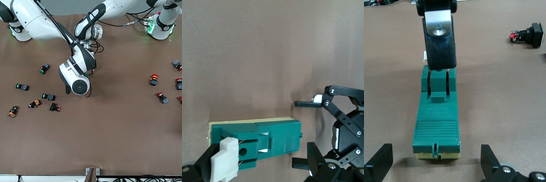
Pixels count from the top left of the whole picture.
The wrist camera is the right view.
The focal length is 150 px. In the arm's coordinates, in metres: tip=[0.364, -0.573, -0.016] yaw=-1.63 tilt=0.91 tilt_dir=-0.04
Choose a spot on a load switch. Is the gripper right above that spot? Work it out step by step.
Load switch: pixel (437, 117)
Spot straight below the gripper: (436, 152)
Gap right in the picture ≈ 0.003 m
Gap up in the picture ≈ 0.021 m
Picture right, in the arm's axes = (cos(yaw), sin(yaw)) = (cos(-1.63), sin(-1.63)) = (-0.059, -0.998)
Picture up, in the arm's axes = (-sin(yaw), cos(yaw)) = (0.998, -0.059)
Move = gap right * picture right + gap up * picture up = 0.003 * (-0.059, -0.998) + 0.021 * (0.998, -0.059) = (0.021, -0.004) m
New position = tip + move = (0.364, -0.573) + (0.021, -0.004) = (0.385, -0.577) m
Distance to move = sqrt(0.021^2 + (-0.004)^2) = 0.021 m
Lined up (within 0.02 m)? 0.021 >= 0.02, so no
